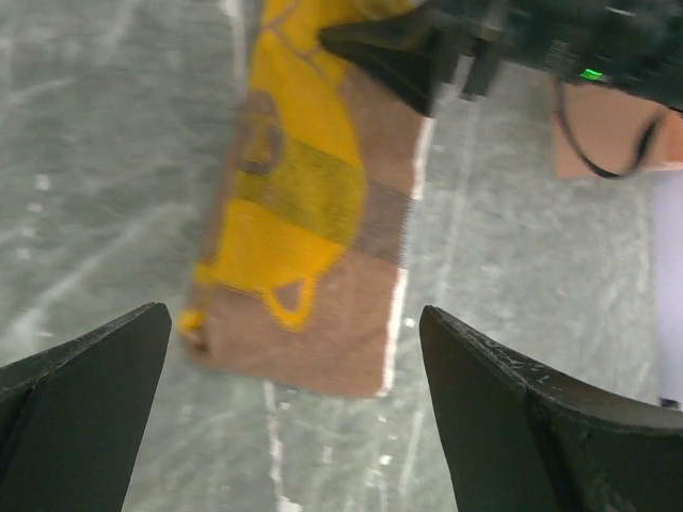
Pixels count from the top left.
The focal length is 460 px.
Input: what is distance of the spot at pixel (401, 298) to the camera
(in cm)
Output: 32.4 centimeters
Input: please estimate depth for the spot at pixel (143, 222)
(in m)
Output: 0.212 meters
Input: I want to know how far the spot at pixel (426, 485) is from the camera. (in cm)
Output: 34.0 centimeters
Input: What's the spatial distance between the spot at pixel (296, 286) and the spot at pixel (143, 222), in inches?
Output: 3.6 inches
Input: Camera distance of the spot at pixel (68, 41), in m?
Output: 0.192 meters
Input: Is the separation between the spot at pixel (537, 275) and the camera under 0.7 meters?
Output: Yes
